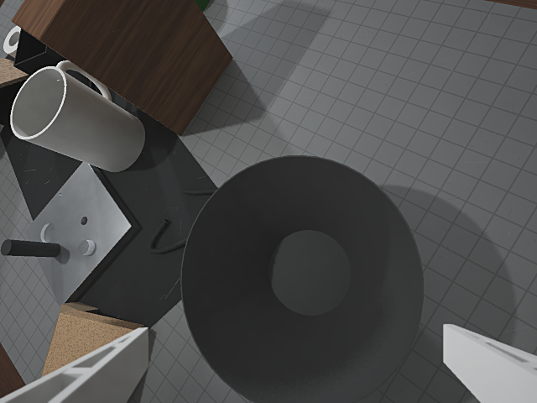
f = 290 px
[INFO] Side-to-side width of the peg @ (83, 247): 1.8 centimeters
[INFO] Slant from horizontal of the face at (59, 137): 90°
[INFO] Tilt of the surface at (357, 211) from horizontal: 58°
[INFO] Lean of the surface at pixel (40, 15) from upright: 90°
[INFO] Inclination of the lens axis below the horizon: 66°
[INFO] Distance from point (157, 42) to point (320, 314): 30.8 centimeters
